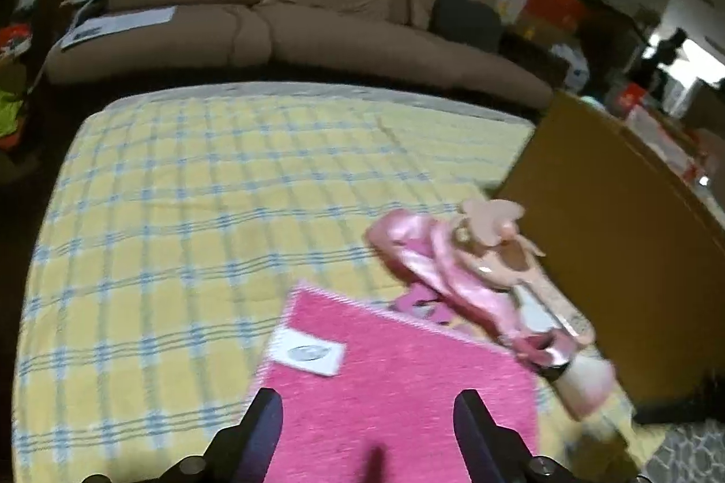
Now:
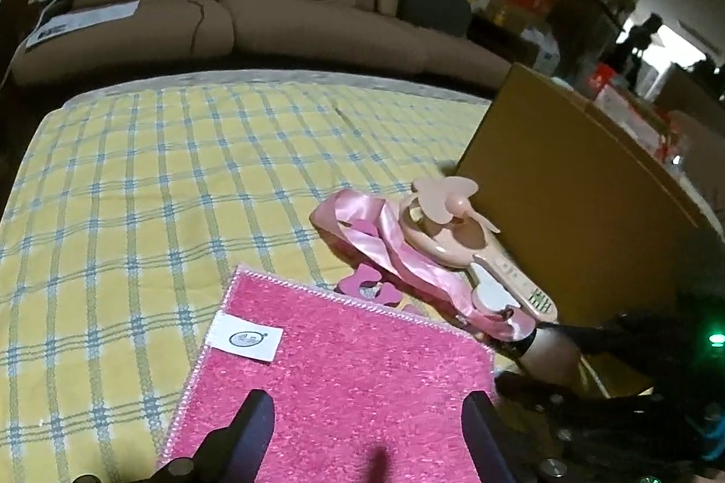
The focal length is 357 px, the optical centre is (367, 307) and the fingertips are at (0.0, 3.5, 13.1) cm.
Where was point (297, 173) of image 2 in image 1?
[349, 190]
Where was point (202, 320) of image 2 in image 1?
[262, 332]
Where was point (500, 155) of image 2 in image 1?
[543, 179]
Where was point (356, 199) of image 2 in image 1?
[409, 219]
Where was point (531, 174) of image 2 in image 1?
[573, 199]
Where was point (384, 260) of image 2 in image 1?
[435, 280]
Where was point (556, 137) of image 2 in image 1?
[597, 164]
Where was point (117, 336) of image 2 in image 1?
[174, 345]
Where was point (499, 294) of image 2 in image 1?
[541, 316]
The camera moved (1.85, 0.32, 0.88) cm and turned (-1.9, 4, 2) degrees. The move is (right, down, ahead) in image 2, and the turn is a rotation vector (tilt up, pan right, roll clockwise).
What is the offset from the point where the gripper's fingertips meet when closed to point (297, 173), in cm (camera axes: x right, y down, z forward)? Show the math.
Same point in image 1: (349, 190)
Lens distortion: too large to triangulate
Depth by eye ≈ 27.5 cm
Right of the camera ≈ -5.7 cm
Down from the camera ≈ -11.0 cm
Offset = (right, down, depth) − fingertips = (-5.7, -11.0, 27.5) − (0.0, 3.5, 13.1) = (-5.7, -14.5, 14.4) cm
Between the fingers? no
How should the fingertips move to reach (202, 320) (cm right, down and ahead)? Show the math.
Same point in image 1: (262, 332)
Lens distortion: too large to triangulate
Depth by eye ≈ 18.0 cm
Right of the camera ≈ -9.0 cm
Down from the camera ≈ 0.7 cm
Offset = (right, down, depth) − fingertips = (-9.0, 0.7, 18.0) − (0.0, 3.5, 13.1) = (-9.0, -2.8, 4.9) cm
Between the fingers? no
